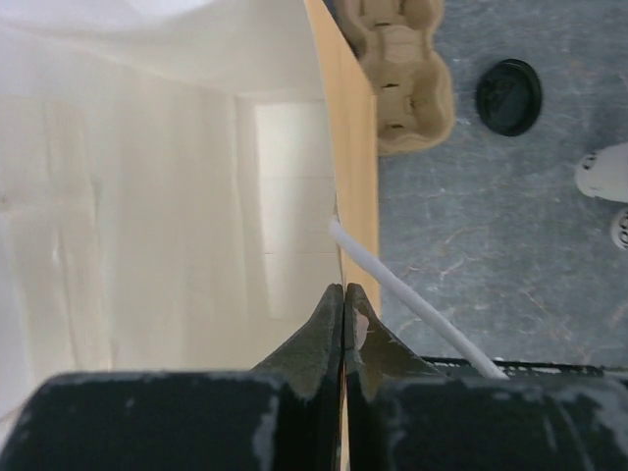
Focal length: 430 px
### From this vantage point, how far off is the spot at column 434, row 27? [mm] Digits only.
422

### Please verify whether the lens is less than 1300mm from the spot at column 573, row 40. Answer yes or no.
Yes

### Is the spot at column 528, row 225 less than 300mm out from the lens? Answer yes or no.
No

